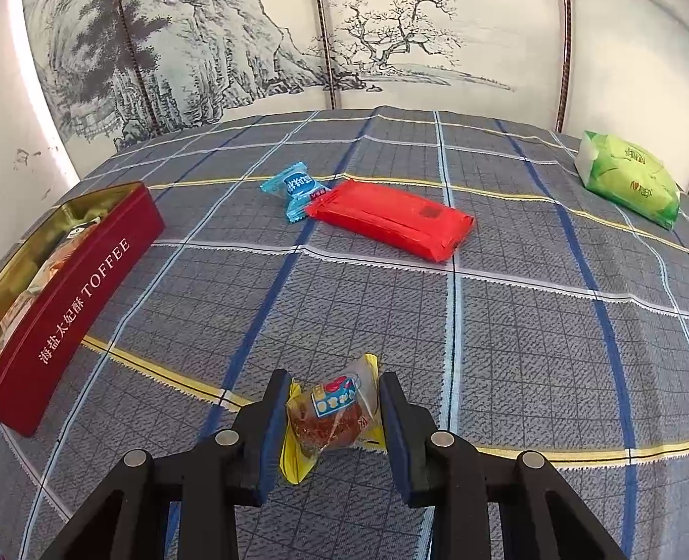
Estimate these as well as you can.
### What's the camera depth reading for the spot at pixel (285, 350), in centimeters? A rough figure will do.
The spot at pixel (285, 350) sits about 15 cm away.

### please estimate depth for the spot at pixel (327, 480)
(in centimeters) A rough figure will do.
Roughly 11 cm from the viewpoint.

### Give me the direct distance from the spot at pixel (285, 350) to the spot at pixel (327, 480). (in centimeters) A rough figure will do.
They're about 7 cm apart.

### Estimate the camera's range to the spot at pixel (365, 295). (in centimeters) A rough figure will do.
Depth: 18 cm.

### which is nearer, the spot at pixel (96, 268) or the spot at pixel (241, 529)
The spot at pixel (241, 529) is closer to the camera.

